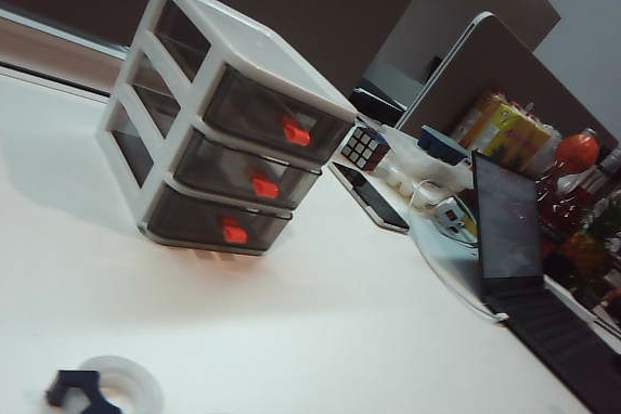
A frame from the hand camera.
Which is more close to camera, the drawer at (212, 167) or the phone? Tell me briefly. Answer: The drawer is closer to the camera.
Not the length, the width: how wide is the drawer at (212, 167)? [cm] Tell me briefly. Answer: Probably around 3.9 cm.
